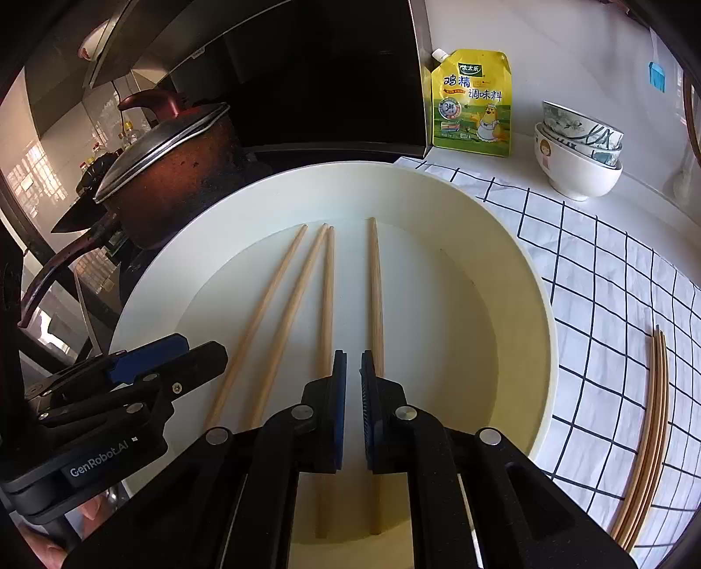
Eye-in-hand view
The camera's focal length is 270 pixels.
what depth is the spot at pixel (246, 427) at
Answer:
15.2 centimeters.
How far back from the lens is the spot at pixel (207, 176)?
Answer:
21.5 centimeters.
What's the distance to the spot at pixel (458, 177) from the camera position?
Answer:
28.6 centimeters.
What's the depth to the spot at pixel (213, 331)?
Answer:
20.3 centimeters.
